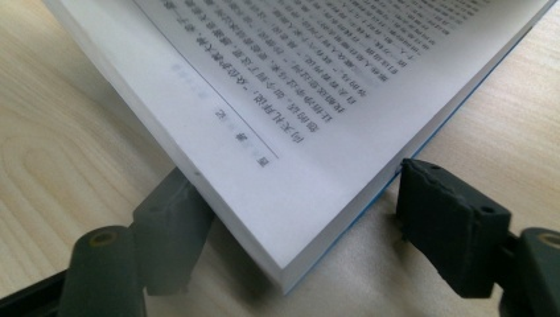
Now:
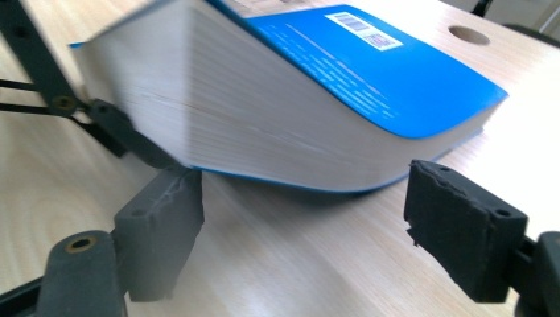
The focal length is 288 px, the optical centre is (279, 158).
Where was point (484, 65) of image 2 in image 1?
out of view
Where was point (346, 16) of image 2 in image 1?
out of view
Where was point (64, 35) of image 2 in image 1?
out of view
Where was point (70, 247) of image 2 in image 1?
on the gripper
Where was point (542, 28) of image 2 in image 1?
out of view
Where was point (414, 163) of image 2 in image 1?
on the gripper
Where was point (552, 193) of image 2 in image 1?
out of view
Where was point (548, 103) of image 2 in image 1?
out of view
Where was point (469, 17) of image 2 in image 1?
out of view
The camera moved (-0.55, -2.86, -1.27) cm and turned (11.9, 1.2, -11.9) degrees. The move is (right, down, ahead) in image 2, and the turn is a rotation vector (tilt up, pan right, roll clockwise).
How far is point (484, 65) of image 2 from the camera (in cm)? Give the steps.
Same point in image 1: out of view, so can't triangulate
Depth ≈ 30.4 cm
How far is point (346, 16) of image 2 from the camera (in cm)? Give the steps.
Same point in image 1: out of view, so can't triangulate
Depth ≈ 25.0 cm
